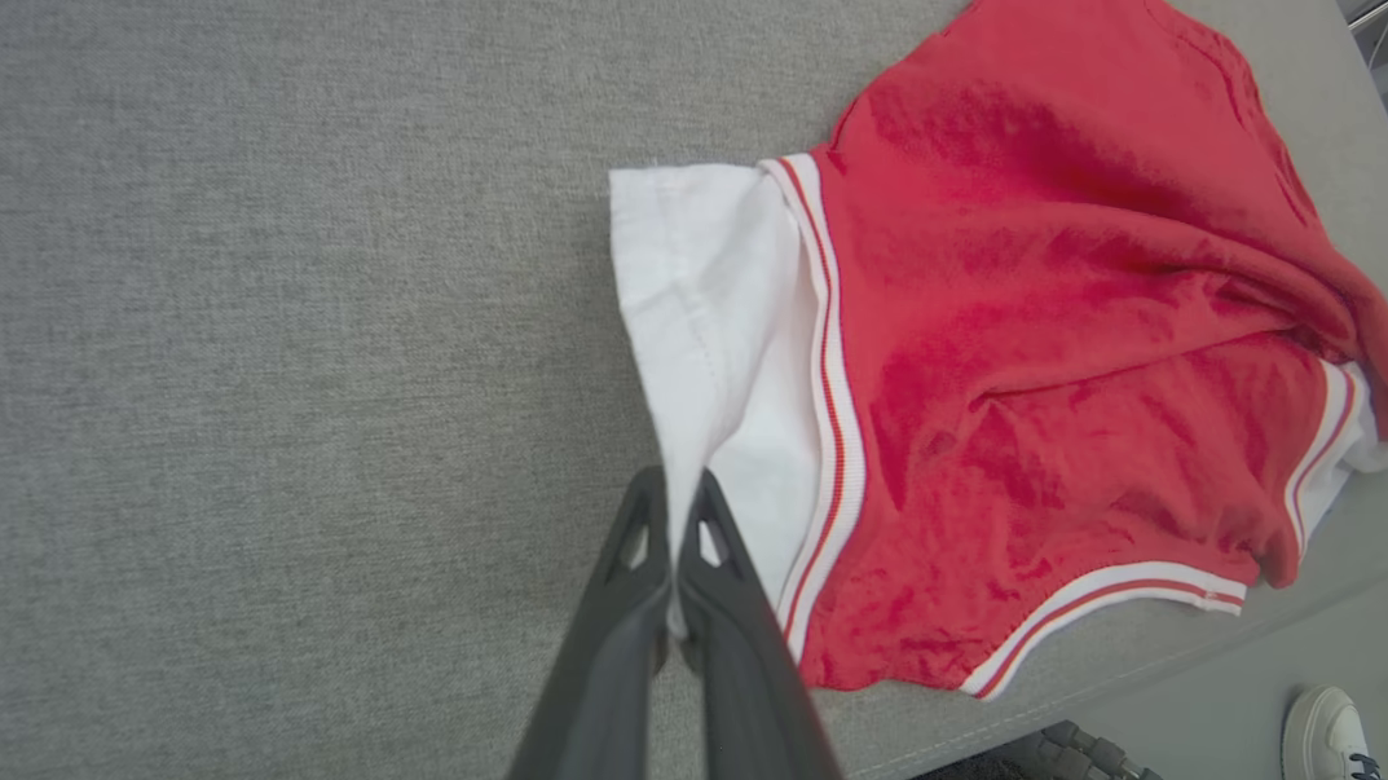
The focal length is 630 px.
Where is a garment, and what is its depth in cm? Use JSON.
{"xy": [1034, 371], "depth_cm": 20.9}
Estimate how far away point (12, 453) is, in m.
0.134
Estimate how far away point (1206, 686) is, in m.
0.685
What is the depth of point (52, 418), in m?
0.136
